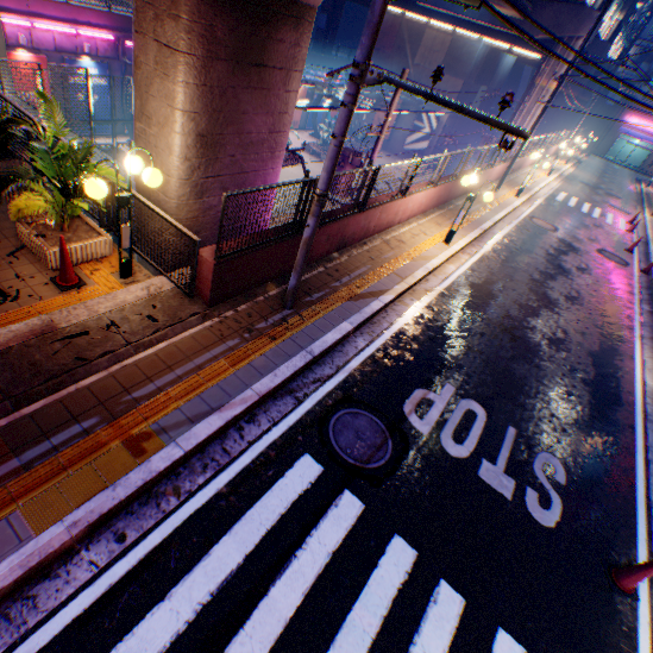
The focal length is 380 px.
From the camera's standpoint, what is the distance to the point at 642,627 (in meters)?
5.22

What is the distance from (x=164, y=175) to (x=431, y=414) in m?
6.50

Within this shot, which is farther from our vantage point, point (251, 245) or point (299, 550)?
point (251, 245)

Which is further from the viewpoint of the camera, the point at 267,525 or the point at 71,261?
the point at 71,261

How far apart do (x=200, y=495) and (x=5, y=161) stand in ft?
25.8

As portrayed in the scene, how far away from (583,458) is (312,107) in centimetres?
2018

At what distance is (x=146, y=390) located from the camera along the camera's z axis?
5.23m

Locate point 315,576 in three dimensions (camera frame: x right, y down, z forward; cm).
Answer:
(-14, 285, 441)

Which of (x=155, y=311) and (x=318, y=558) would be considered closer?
(x=318, y=558)

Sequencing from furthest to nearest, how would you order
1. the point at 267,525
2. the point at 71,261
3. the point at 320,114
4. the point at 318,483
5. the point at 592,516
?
the point at 320,114 > the point at 592,516 > the point at 71,261 > the point at 318,483 > the point at 267,525

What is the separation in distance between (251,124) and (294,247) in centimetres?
251

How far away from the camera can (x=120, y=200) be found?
5585 millimetres

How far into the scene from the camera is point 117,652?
3.42 metres

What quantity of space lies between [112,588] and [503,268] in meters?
13.2

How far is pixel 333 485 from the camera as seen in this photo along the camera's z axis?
5304 millimetres

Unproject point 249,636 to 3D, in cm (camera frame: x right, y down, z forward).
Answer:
(-78, 309, 381)

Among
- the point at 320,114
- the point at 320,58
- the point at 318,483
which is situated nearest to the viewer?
the point at 318,483

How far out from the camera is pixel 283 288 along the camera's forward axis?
26.4 ft

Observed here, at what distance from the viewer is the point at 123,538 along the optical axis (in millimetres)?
4050

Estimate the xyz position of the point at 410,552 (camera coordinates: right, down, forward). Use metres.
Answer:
(1.06, 2.87, 4.97)

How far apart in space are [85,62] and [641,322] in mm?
30864

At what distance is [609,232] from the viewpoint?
21.4 m

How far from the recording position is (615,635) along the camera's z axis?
5.02 metres
